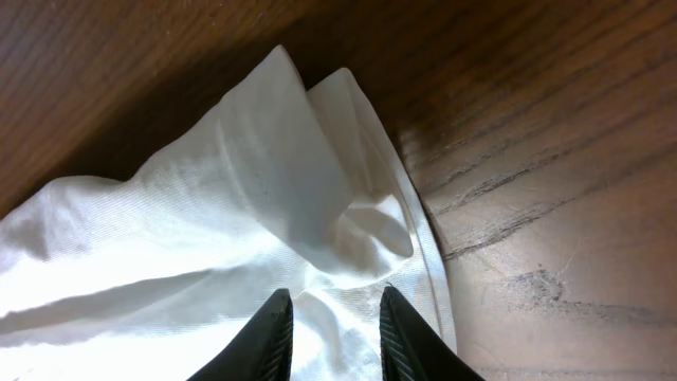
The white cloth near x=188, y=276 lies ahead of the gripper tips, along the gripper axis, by 5 cm.
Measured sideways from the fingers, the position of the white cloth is 6 cm left.
